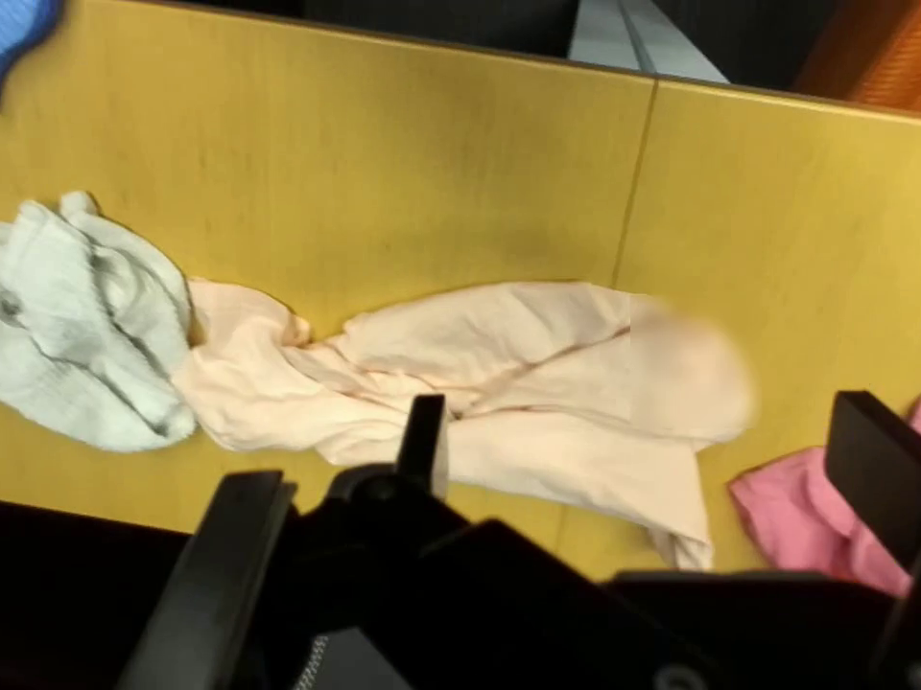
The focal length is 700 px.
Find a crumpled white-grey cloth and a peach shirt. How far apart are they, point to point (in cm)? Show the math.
Crumpled white-grey cloth: at (60, 327), depth ~ 49.1 cm
Peach shirt: at (527, 356), depth ~ 50.1 cm
Difference in the image plane ~ 32.6 cm
Depth difference = 50.1 - 49.1 = 1.0 cm
Distance = sqrt(difference in the image plane**2 + depth difference**2) = sqrt(32.6**2 + 1.0**2) = 32.6 cm
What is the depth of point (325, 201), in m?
0.483
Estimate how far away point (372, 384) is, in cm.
52.1
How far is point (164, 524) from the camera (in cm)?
65.4
